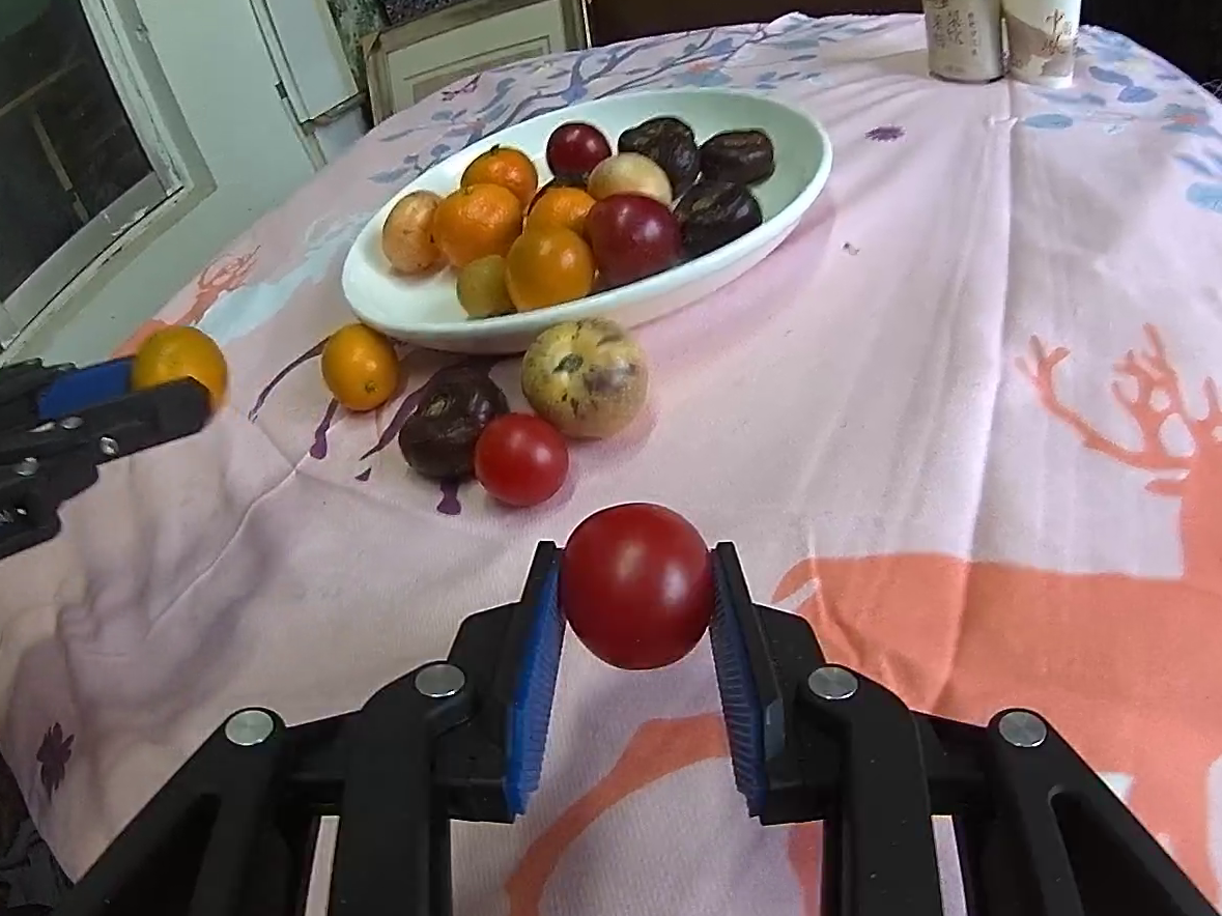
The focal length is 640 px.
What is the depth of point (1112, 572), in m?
0.129
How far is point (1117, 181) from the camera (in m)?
0.245
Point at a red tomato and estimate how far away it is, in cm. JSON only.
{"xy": [635, 584], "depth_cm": 10.7}
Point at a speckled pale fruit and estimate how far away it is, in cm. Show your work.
Location: (583, 377)
Edges: (523, 388), (647, 372)
Apparent span = √((647 - 523)² + (388 - 372)²) = 125 px
Physical span ≈ 4.0 cm
Depth = focal length · physical span / apparent span = 640 · 4.0 / 125 = 20.5 cm
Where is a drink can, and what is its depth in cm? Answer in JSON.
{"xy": [961, 24], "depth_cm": 37.3}
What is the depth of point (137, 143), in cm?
102.7
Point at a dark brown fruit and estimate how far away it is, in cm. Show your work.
Location: (448, 420)
Edges: (422, 477), (482, 364)
Apparent span = √((482 - 422)² + (477 - 364)²) = 128 px
Physical span ≈ 4.7 cm
Depth = focal length · physical span / apparent span = 640 · 4.7 / 128 = 23.5 cm
